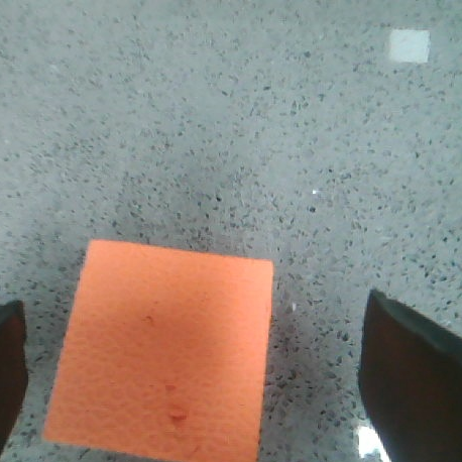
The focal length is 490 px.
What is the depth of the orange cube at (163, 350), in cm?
13.6
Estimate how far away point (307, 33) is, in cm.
25.3
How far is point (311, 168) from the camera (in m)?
0.226
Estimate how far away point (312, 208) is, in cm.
21.9
